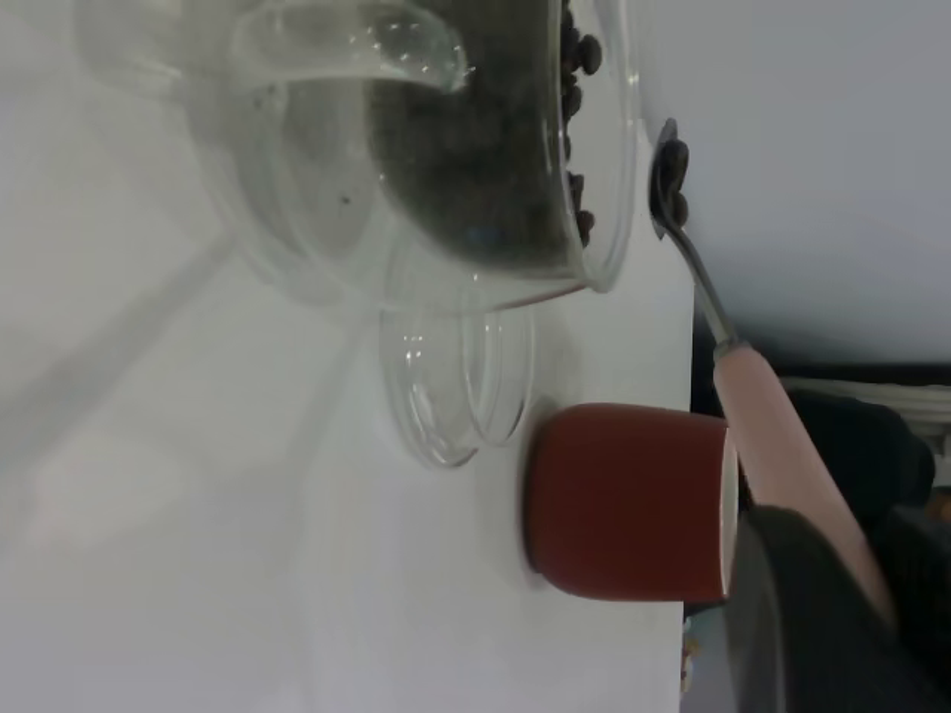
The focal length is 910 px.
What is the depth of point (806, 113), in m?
0.699
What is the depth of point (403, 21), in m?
0.173
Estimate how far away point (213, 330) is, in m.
0.213
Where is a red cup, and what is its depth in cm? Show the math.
Pixel: (632, 489)
Opposite edges: (524, 498), (737, 507)
Span in the image = √((737 - 524)² + (507 - 498)²) = 213 px
True span ≈ 9.3 cm
Depth = focal length × true span / span in the image = 910 × 9.3 / 213 = 39.7 cm
